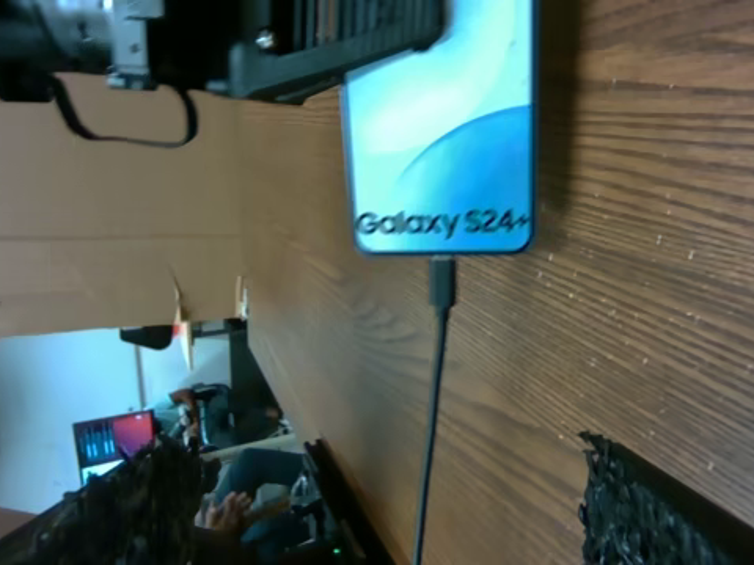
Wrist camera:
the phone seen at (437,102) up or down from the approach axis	Up.
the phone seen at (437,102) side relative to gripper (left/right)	Right.
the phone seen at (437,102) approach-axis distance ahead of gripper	14 cm.
